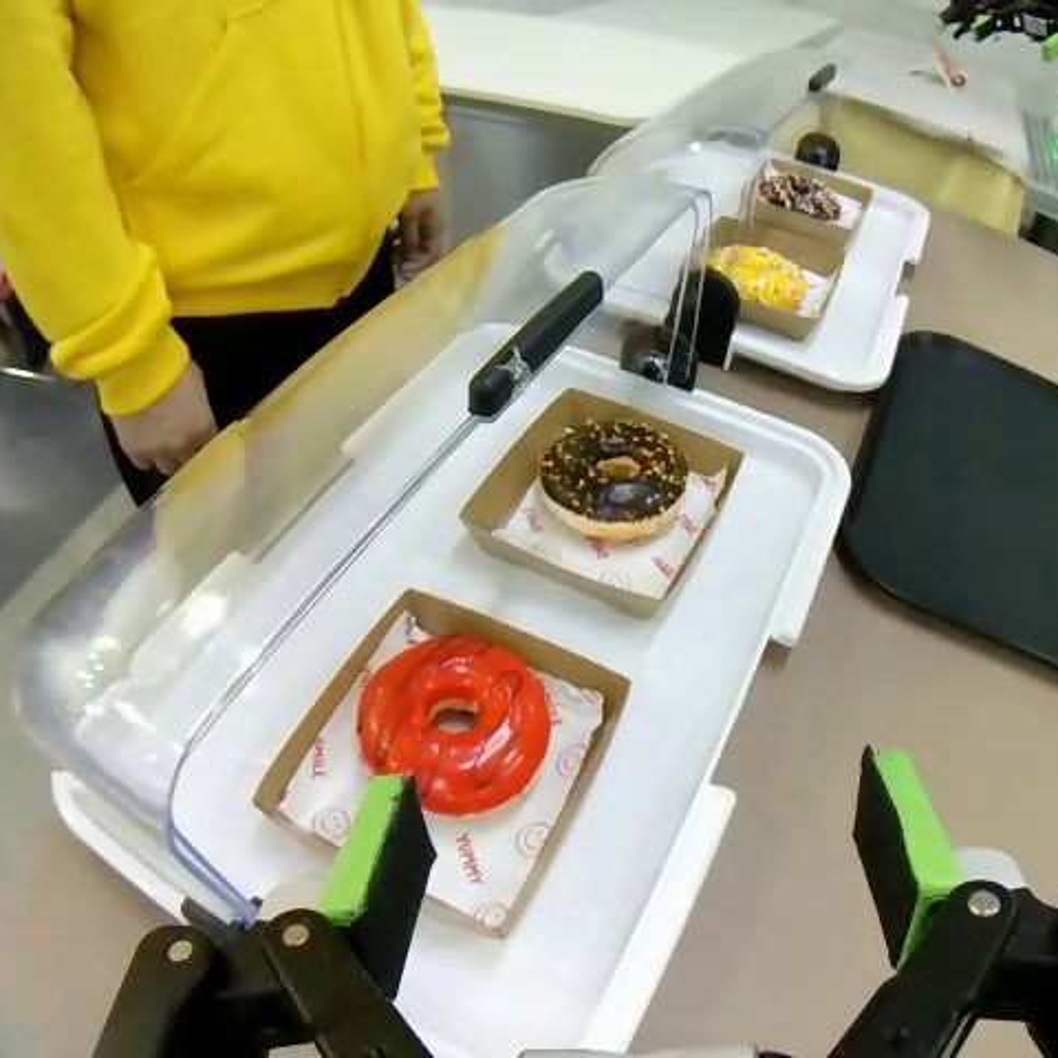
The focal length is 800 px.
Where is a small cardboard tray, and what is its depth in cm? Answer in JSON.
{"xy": [508, 483], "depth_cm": 48.7}
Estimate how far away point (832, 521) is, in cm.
48.6
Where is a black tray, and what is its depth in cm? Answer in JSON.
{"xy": [999, 512], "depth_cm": 54.5}
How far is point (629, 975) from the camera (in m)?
0.301
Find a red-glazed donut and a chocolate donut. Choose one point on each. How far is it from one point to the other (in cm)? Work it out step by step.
Red-glazed donut: pixel (470, 772), depth: about 34.5 cm
Chocolate donut: pixel (611, 474), depth: about 49.5 cm
Gap across the image: about 16.0 cm
Depth gap = 49.5 - 34.5 = 15.0 cm
Total distance = sqrt(gap across the image^2 + depth gap^2) = sqrt(16.0^2 + 15.0^2) = 21.9 cm
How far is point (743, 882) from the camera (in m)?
0.357
